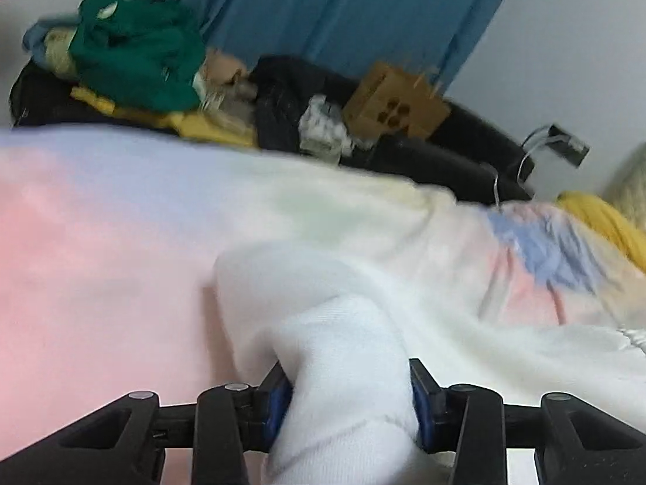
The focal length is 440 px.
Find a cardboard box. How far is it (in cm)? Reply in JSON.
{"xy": [400, 108], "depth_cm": 163.3}
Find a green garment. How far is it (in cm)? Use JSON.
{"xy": [136, 55], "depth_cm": 94.8}
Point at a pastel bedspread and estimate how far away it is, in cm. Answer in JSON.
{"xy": [25, 266], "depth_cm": 22.7}
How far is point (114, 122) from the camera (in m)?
0.89
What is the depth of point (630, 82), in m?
1.31
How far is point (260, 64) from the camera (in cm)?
133.2
